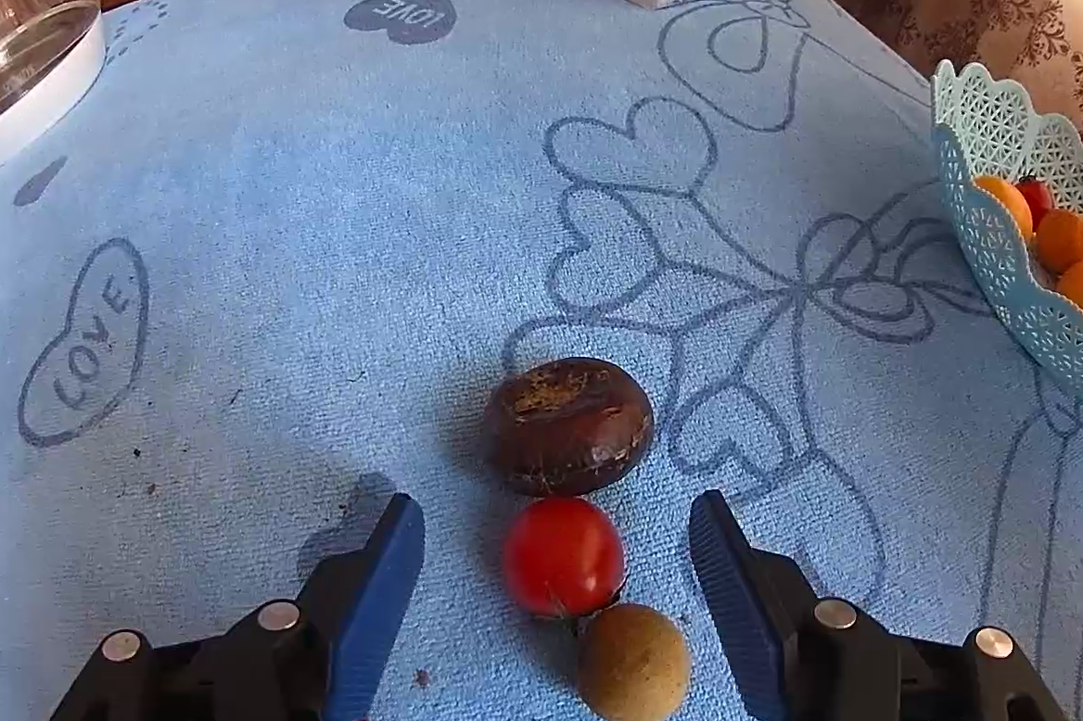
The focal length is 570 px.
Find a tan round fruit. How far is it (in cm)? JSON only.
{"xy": [631, 659], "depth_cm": 10.5}
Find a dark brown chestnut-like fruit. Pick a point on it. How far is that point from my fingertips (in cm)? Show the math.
Where the fingertips would meet: pixel (555, 505), depth ~ 13.1 cm
Dark brown chestnut-like fruit: pixel (569, 424), depth ~ 12.4 cm
Ahead = object depth - fingertip depth = 12.4 - 13.1 = -0.7 cm
Right of the fingertips ~ 0.3 cm
Down from the fingertips ~ -2.0 cm
Total distance = sqrt(ahead**2 + right**2 + down**2) = sqrt((-0.7)**2 + 0.3**2 + (-2.0)**2) = 2.1 cm
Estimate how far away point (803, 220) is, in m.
0.206
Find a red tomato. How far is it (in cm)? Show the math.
Location: (564, 554)
Edges: (502, 557), (622, 557)
Size in the image = 622 - 502 = 120 px
Actual size ~ 2.7 cm
Distance = focal length * actual size / size in the image = 570 * 2.7 / 120 = 12.8 cm
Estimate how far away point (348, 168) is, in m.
0.197
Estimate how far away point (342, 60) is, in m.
0.239
